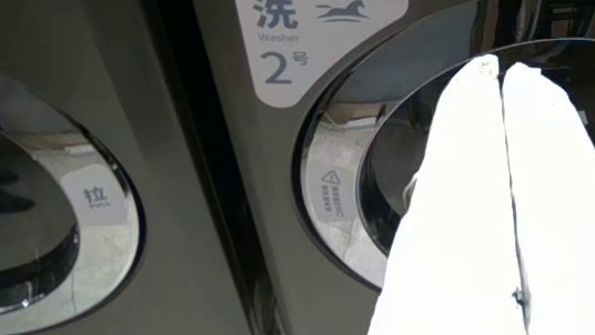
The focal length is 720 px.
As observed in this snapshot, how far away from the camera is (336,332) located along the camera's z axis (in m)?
1.074

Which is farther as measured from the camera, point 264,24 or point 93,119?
point 93,119

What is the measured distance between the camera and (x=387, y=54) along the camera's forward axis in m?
0.673

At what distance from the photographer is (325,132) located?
30.00 inches

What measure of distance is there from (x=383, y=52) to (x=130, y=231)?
40.6 centimetres

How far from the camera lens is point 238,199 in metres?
1.041

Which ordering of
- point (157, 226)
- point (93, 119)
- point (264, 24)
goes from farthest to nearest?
1. point (157, 226)
2. point (93, 119)
3. point (264, 24)

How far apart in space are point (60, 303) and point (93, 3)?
1.572 feet

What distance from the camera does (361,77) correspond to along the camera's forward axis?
699 mm

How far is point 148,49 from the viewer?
73.6 cm

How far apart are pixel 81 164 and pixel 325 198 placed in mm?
262

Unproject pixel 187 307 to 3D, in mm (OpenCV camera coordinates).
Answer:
(-147, 193, 1064)

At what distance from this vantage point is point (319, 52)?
67.5 centimetres

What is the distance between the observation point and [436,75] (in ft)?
2.270

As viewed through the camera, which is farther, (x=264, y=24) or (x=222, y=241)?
(x=222, y=241)

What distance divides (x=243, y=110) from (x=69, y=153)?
19.5 cm

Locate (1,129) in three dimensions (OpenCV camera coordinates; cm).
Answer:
(-29.1, -4.0, 79.6)

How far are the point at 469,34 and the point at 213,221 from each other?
1.468 feet

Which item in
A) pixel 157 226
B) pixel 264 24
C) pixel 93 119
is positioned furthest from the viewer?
pixel 157 226

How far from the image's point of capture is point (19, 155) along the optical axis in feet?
2.713

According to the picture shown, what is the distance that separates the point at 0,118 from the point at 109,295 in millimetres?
318

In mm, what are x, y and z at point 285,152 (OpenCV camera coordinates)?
(-9, -17, 791)

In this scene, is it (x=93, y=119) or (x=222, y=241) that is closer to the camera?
(x=93, y=119)
